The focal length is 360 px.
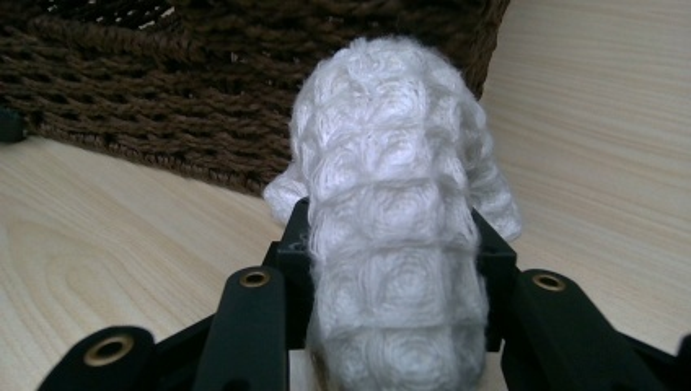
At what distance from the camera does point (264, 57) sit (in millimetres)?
113

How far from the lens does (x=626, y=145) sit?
17.7cm

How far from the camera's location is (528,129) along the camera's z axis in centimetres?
19.0

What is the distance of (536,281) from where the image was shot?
0.069 metres

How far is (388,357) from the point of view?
0.057 m

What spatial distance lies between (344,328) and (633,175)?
0.173 metres

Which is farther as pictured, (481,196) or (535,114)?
(535,114)

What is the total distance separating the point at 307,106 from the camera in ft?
0.285

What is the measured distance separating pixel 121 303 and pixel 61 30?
111 mm

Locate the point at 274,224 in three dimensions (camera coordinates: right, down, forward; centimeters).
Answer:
(-3.2, 1.3, 16.2)

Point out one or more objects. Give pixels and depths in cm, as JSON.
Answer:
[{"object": "bunched white knitted cloth", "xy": [395, 202], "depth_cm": 6.5}]

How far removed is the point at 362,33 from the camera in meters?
0.080

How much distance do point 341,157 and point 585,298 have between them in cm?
5.3

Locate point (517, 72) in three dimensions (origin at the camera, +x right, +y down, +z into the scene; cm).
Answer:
(10.9, -7.8, 22.4)

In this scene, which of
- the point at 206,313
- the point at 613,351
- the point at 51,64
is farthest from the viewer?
the point at 51,64

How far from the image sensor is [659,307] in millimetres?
125

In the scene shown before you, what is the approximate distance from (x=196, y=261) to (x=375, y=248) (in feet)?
0.372

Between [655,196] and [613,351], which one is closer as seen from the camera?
[613,351]
